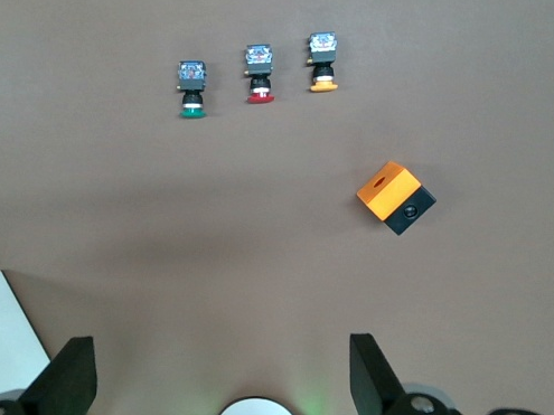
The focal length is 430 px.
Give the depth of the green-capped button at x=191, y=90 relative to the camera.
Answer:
60.3 centimetres.
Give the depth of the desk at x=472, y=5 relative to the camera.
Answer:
60.7 centimetres.
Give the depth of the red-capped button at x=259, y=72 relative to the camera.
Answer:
59.7 centimetres.
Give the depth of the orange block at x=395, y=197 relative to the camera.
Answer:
59.6 centimetres.
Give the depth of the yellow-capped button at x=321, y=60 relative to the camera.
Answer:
59.8 centimetres.
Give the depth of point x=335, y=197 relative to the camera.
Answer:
67.3 centimetres.
